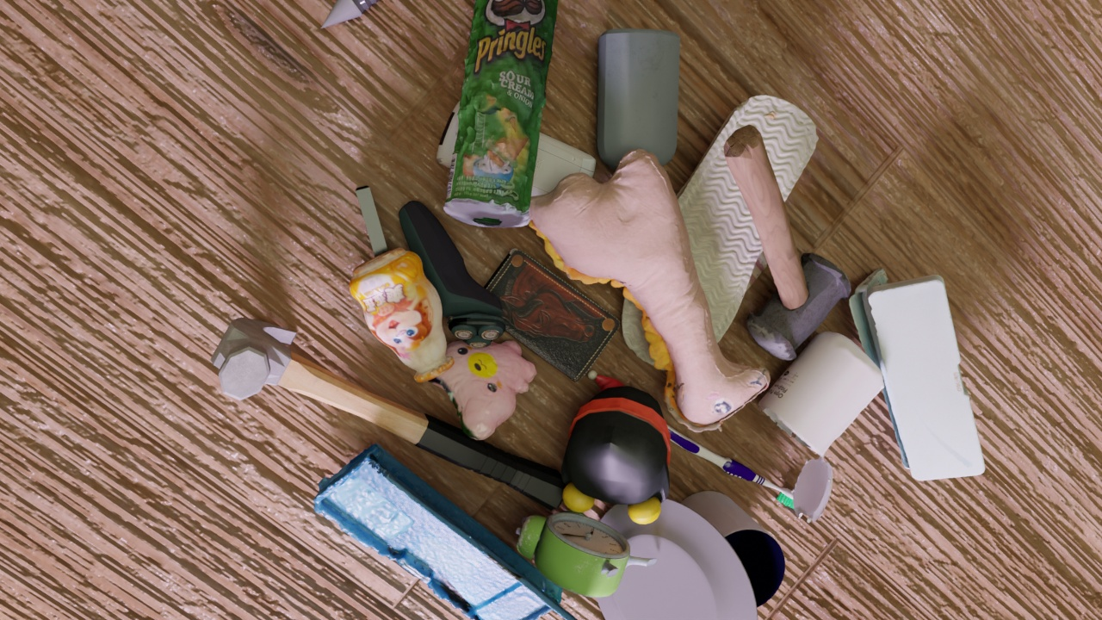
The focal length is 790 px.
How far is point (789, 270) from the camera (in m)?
0.61
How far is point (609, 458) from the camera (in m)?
0.67
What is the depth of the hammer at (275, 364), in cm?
68.3
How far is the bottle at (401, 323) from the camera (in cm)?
65.0
